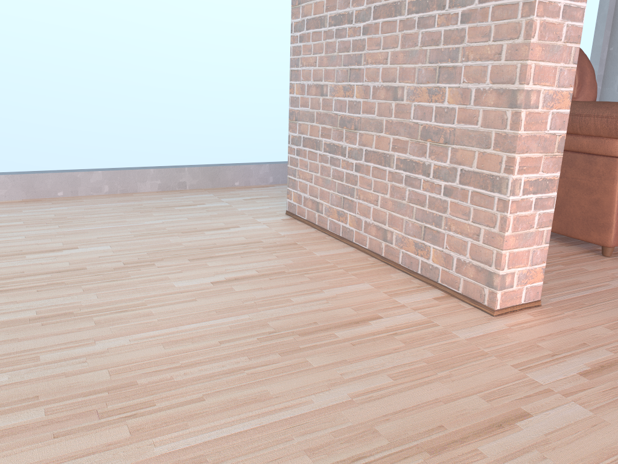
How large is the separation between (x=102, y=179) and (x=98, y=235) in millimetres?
914

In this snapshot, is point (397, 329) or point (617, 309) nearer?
point (397, 329)

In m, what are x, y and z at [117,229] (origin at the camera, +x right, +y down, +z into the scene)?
(-0.86, -0.01, 2.40)

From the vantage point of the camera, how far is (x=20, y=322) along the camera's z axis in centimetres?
145

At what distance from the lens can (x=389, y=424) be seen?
107 cm

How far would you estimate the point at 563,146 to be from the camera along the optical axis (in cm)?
156

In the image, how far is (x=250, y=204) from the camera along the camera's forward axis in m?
2.99

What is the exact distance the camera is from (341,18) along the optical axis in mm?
2168

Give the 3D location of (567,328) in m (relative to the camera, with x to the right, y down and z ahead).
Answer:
(0.74, 0.28, 1.53)

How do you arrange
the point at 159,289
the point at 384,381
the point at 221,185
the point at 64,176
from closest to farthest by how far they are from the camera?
the point at 384,381
the point at 159,289
the point at 64,176
the point at 221,185

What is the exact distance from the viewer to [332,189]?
7.73 ft

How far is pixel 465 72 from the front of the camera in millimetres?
1609

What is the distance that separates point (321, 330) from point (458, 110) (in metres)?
0.79

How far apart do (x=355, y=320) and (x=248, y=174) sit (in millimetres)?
2143

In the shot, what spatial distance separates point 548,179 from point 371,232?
2.42 feet

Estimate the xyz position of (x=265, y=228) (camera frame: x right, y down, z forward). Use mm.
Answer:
(-204, -15, 2494)

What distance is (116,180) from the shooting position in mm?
3129

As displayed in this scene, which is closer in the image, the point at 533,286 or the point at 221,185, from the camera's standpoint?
the point at 533,286

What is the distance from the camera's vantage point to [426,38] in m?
1.74

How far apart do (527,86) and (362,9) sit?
848 millimetres

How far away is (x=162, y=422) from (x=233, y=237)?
4.35 feet

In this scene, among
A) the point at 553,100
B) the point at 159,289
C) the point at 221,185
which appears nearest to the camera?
the point at 553,100

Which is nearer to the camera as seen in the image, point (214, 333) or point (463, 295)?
point (214, 333)
